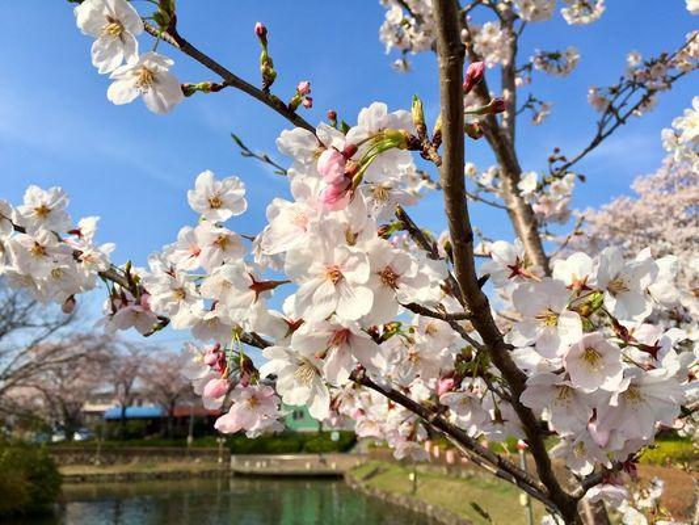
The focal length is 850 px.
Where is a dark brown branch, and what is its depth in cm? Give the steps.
Location: (510, 166)
Endpoints: (466, 24), (544, 271)
Apparent span = sqrt((544 - 466)**2 + (271 - 24)**2) = 259 px
Physical span ~ 28.0 cm
Distance = focal length * physical span / apparent span = 850 * 28.0 / 259 = 91.9 cm
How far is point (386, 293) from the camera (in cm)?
64.8
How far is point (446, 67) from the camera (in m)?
0.631
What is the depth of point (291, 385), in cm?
67.2
